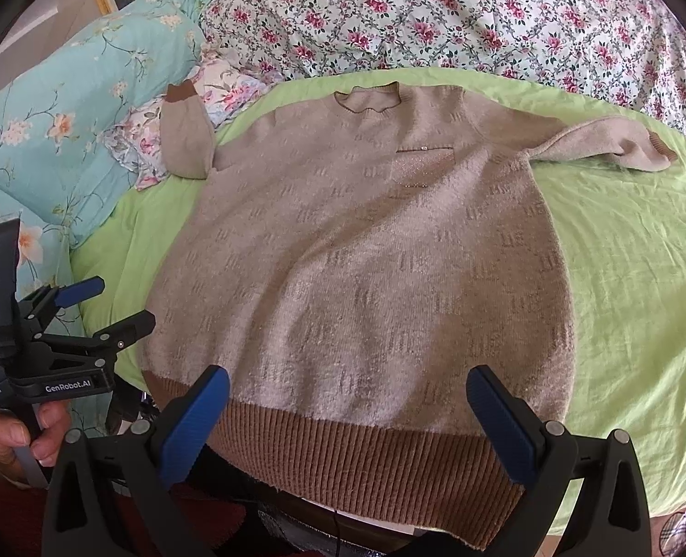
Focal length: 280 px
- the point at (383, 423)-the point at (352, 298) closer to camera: the point at (383, 423)
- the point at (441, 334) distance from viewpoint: 20.2cm
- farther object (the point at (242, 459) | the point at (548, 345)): the point at (242, 459)
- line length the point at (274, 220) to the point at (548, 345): 29.3cm
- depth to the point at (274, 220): 31.4cm
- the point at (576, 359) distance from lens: 13.9cm
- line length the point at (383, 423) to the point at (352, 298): 10.2cm
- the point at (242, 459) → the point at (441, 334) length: 19.4cm
